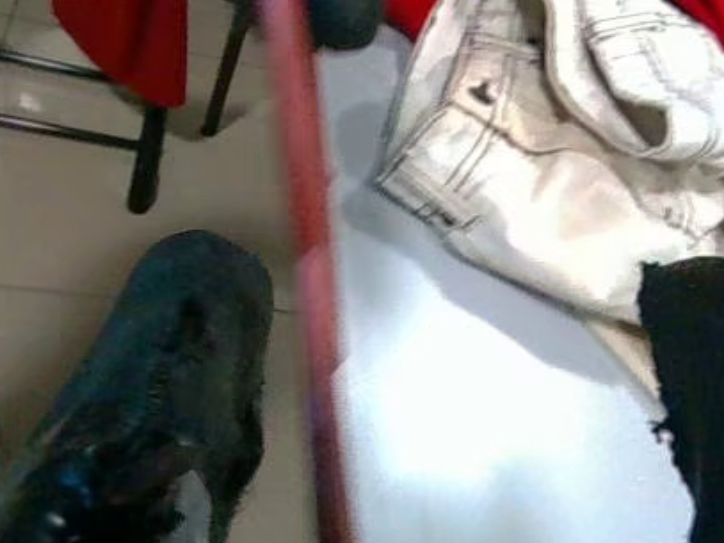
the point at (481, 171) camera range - 30 cm
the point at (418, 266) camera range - 31 cm
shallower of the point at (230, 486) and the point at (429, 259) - The point at (230, 486)
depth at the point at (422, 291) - 30 cm
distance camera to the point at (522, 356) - 31 cm
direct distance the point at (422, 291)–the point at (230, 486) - 23 cm
